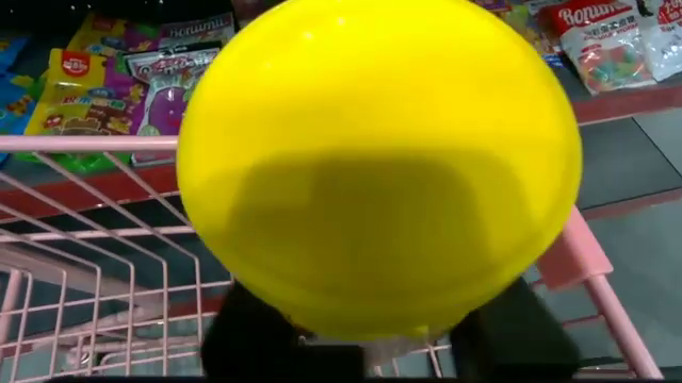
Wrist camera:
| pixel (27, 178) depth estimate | 37.9 centimetres |
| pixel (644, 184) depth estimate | 96.9 centimetres |
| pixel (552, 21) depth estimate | 53.2 centimetres |
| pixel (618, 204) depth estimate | 94.5 centimetres |
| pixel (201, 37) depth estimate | 48.6 centimetres |
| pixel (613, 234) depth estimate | 96.6 centimetres |
